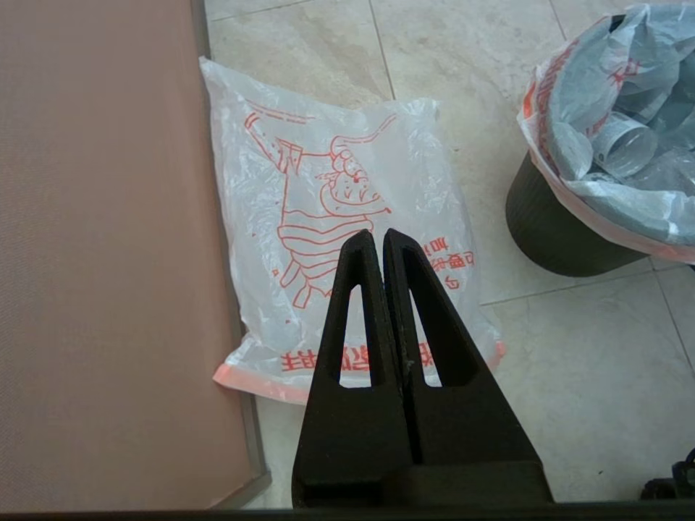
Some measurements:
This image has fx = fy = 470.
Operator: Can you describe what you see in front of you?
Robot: A white plastic bag with red printing lies on a tiled floor between a brown panel and a dark, lined bin holding clear plastic cups, with black gripper fingers in the foreground.
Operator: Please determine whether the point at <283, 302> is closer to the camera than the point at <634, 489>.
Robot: Yes
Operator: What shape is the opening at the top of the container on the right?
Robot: Round
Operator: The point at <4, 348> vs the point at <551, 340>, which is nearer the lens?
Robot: The point at <4, 348>
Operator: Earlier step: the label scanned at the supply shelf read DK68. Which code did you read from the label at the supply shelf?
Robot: The label at the supply shelf read DK68.
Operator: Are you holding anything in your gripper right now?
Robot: No, my gripper's fingers are closed together with nothing between them.
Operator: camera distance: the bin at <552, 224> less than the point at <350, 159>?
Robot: Yes
